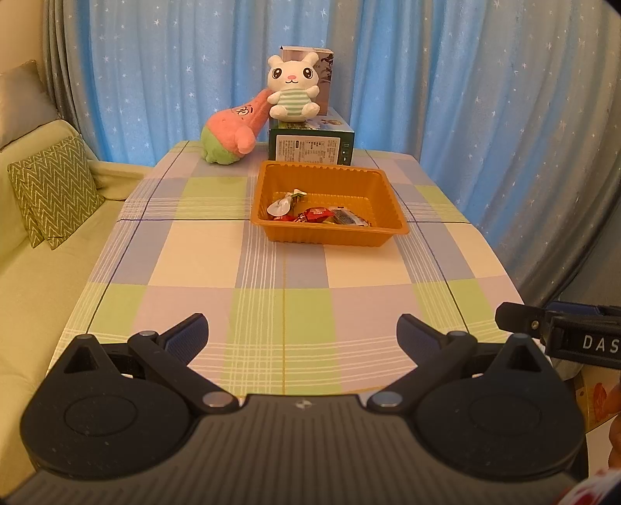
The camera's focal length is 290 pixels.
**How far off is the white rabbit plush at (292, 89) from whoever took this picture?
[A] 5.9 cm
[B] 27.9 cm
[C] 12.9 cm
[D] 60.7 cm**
[D]

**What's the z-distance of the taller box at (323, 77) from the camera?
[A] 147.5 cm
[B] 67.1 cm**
[B]

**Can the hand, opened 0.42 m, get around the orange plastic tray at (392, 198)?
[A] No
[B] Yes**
[B]

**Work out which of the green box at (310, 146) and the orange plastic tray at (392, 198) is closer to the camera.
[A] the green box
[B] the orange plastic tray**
[B]

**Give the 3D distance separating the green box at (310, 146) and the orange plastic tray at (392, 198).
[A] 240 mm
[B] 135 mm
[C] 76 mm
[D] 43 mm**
[A]

